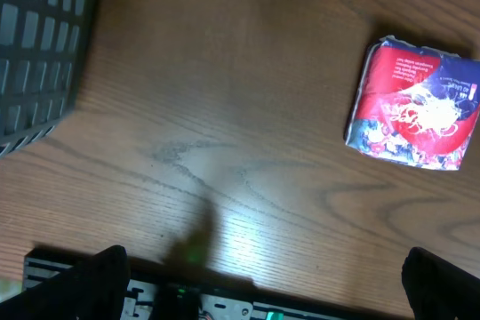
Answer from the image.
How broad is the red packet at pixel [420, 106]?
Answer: 13.6 centimeters
